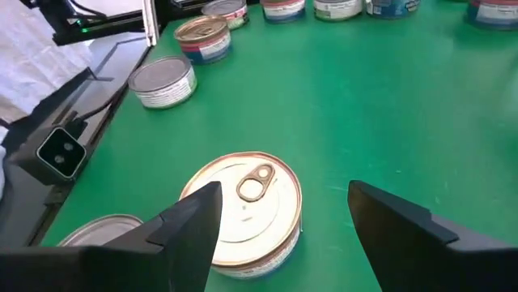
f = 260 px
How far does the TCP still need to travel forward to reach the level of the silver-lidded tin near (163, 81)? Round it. 10 in.
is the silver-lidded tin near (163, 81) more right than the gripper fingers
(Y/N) N.
